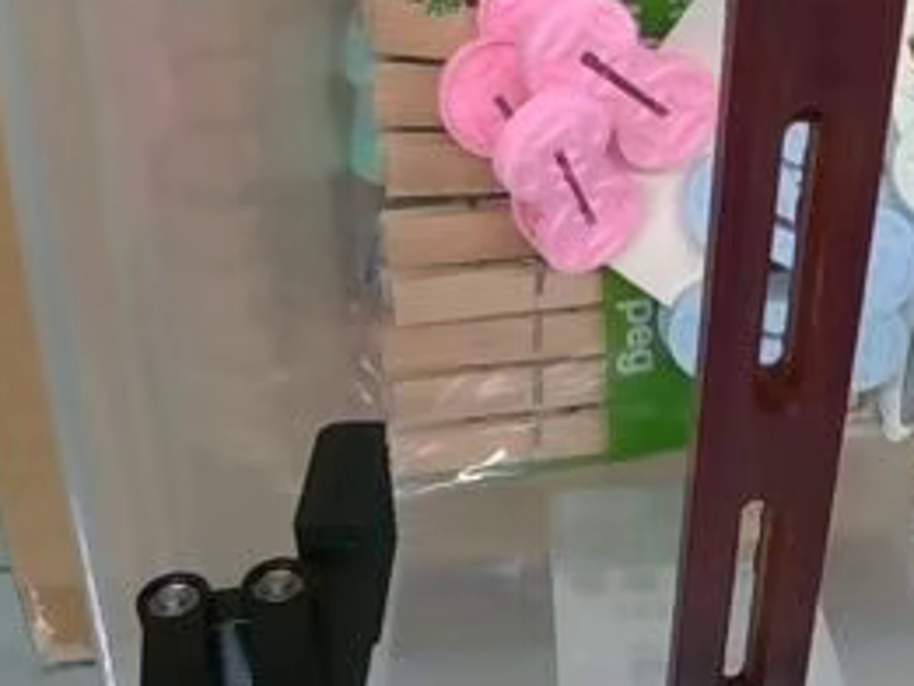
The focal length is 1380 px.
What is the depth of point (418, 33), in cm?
28.8
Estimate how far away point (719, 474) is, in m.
0.172
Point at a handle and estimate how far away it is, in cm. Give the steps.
Pixel: (835, 12)
Endpoints: (721, 113), (888, 128)
Apparent size = sqrt((888 - 721)**2 + (128 - 113)**2) = 168 px
True size ~ 2.0 cm
Distance from the camera = focal length * true size / apparent size = 1380 * 2.0 / 168 = 16.4 cm
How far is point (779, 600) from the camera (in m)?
0.180
